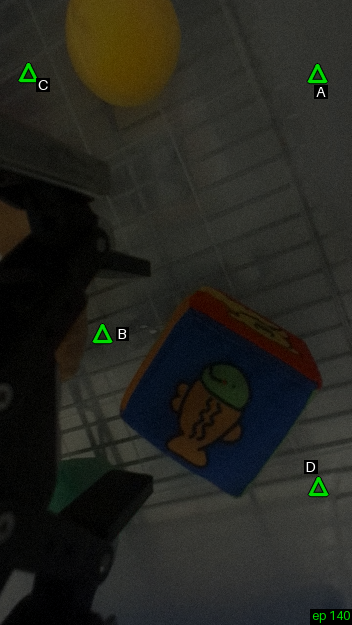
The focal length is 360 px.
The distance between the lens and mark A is twenty-two centimetres.
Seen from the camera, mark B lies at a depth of twenty-eight centimetres.
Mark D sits twenty-six centimetres from the camera.
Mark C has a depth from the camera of twenty-six centimetres.
